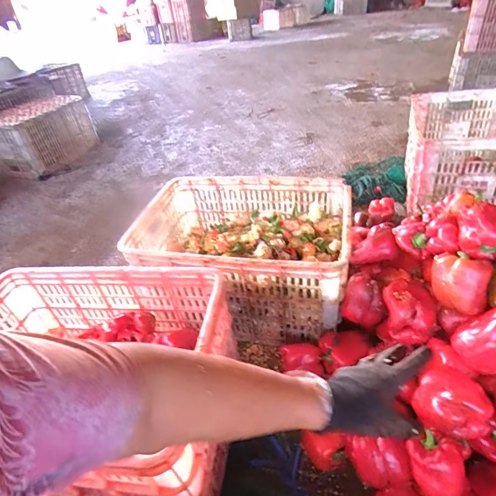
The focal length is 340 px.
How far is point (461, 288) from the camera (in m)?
0.568
